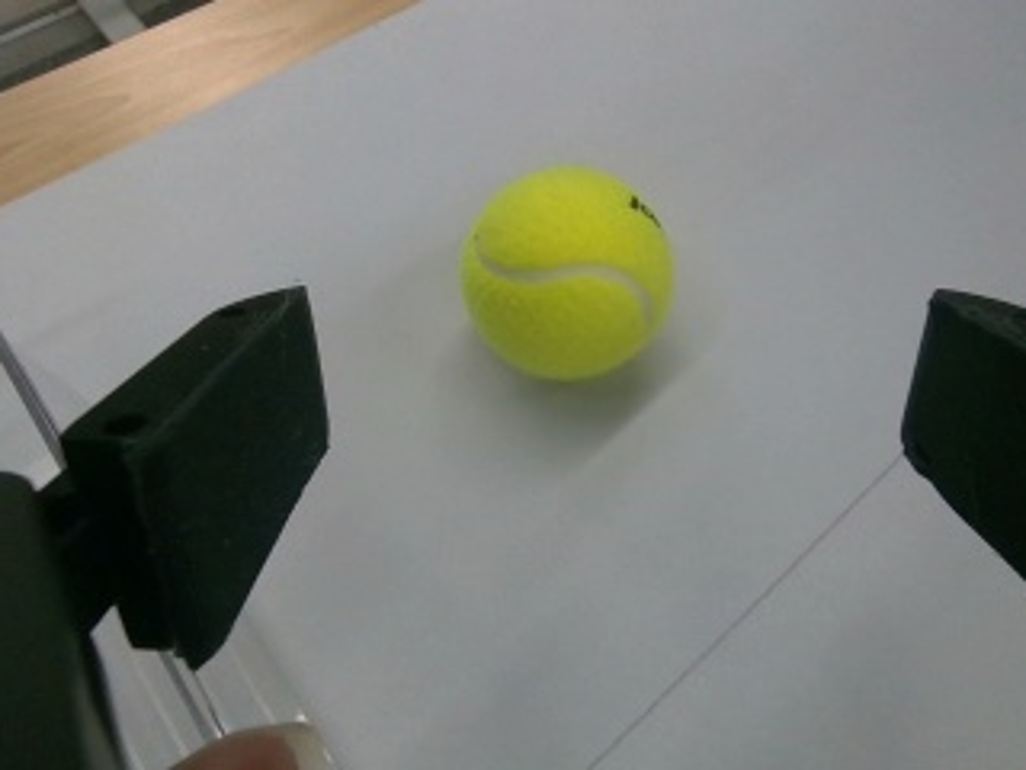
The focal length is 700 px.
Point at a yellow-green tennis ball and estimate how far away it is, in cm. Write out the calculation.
Location: (569, 264)
Edges: (520, 179), (613, 366)
Size in the image = √((613 - 520)² + (366 - 179)²) = 209 px
Actual size ≈ 6.1 cm
Depth = focal length · actual size / size in the image = 700 · 6.1 / 209 = 20.4 cm
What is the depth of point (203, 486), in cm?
7.1
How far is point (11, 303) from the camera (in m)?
0.253
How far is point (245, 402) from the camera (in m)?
0.079
